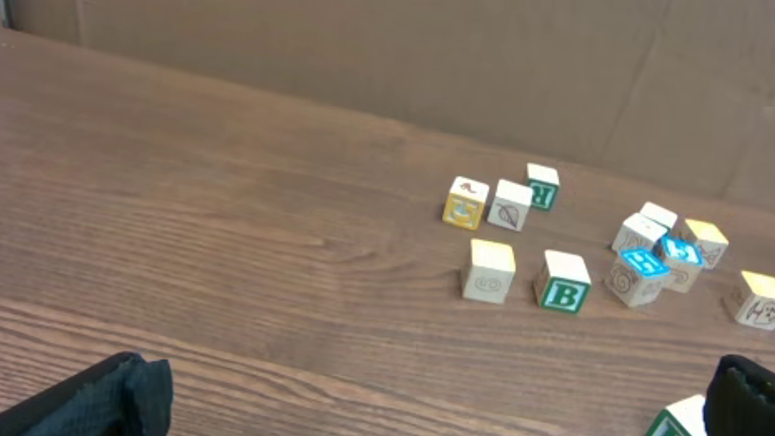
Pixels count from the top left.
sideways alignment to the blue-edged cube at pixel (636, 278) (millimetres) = right 164
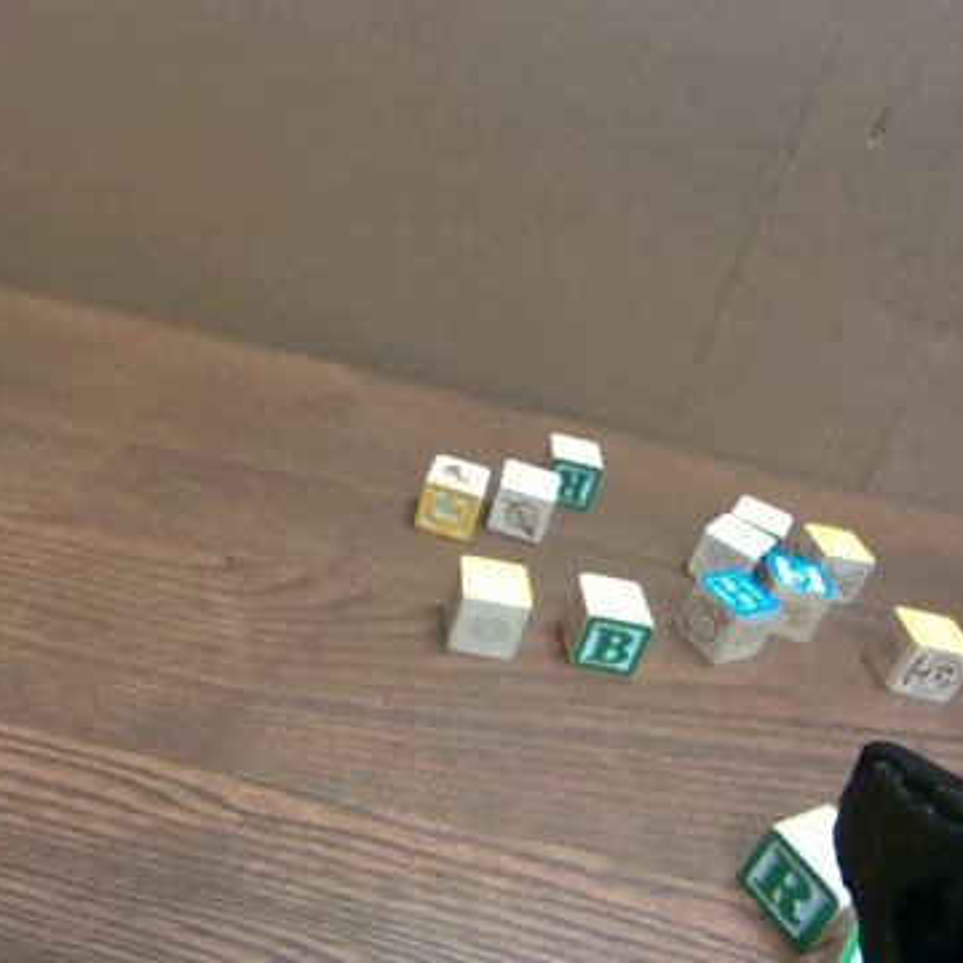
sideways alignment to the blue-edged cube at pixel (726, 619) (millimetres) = right 164
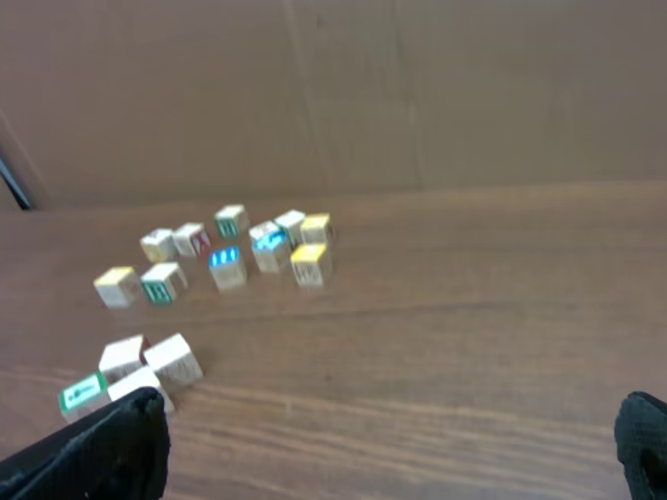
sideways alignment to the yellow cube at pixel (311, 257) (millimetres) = left 92
